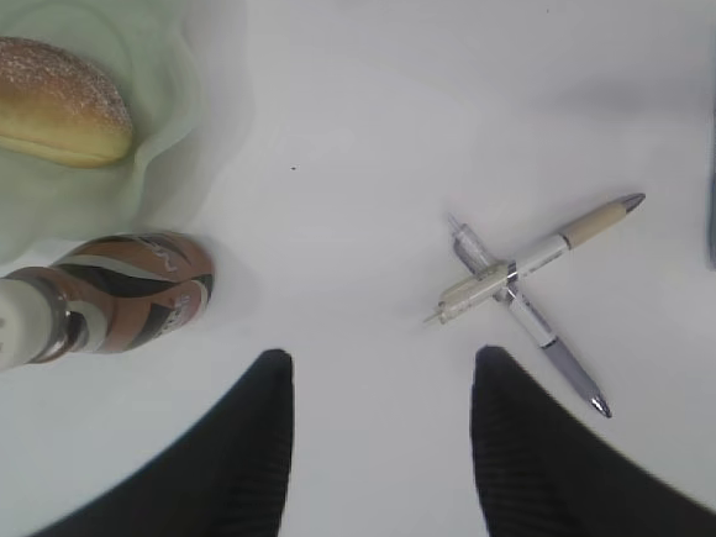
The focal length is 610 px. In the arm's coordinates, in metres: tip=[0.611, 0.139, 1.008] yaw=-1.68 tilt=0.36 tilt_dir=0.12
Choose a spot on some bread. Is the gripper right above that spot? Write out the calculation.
Bread: pixel (43, 104)
Spot straight below the gripper: (410, 278)
Error right in the image ≈ -0.186 m
Error up in the image ≈ 0.091 m
Image right, in the arm's axes = (cos(yaw), sin(yaw)) = (cos(-1.68), sin(-1.68)) = (-0.109, -0.994)
Image up, in the arm's axes = (-sin(yaw), cos(yaw)) = (0.994, -0.109)
Move = error right · image right + error up · image up = -0.186 · (-0.109, -0.994) + 0.091 · (0.994, -0.109) = (0.111, 0.175) m
New position = tip + move = (0.611, 0.139) + (0.111, 0.175) = (0.722, 0.314) m
Length of the move = √(0.111² + 0.175²) = 0.207 m
Lined up (within 0.02 m)? 0.207 ≥ 0.02, so no
